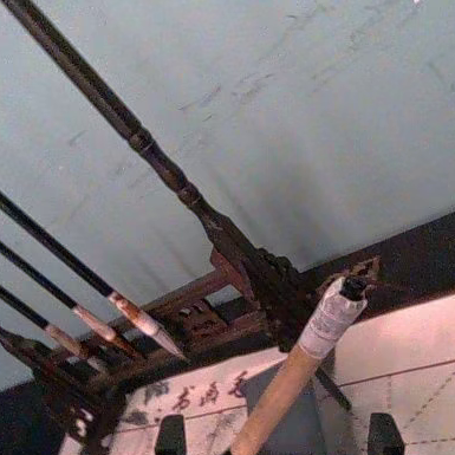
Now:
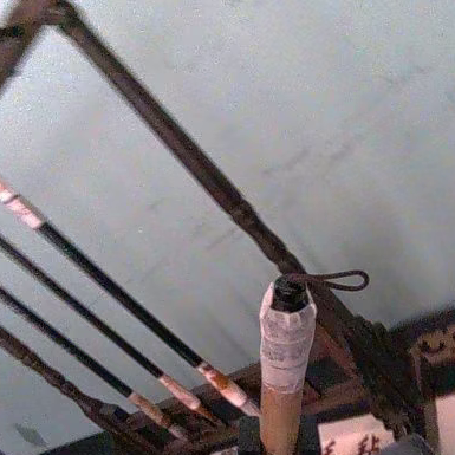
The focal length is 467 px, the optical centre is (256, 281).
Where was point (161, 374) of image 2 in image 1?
[74, 304]
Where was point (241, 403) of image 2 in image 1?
[153, 332]
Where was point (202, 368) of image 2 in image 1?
[113, 297]
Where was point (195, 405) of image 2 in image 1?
[110, 336]
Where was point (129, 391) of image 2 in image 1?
[45, 323]
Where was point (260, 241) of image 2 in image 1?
[158, 169]
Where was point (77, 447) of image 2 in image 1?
[12, 391]
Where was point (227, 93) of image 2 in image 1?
[138, 23]
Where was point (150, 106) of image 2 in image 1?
[39, 25]
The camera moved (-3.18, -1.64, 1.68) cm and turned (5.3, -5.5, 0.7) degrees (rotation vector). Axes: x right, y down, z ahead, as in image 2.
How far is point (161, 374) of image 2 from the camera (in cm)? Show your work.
In image 1: (74, 304)
Lens distortion: small
Without the rotation = (74, 304) rotated by (-5.3, 5.5, -0.7) degrees = (123, 348)
Shift in x = 123 - 161 = -38 px
Pixels from centre = 123 - 256 = -133 px
Depth = (focal length * move right - pixels from centre * move ahead) / shift = (467 * (-3.18) - (-133) * 1.68) / (-38) = (-1485.06 - (-223.44)) / (-38) = -1261.62 / (-38) = 33.2 cm
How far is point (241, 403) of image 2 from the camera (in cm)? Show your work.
In image 1: (153, 332)
Lens distortion: small
Without the rotation = (153, 332) rotated by (-5.3, 5.5, -0.7) degrees = (199, 376)
Shift in x = 199 - 241 = -42 px
Pixels from centre = 199 - 256 = -57 px
Depth = (focal length * move right - pixels from centre * move ahead) / shift = (467 * (-3.18) - (-57) * 1.68) / (-42) = (-1485.06 - (-95.76)) / (-42) = -1389.3 / (-42) = 33.1 cm
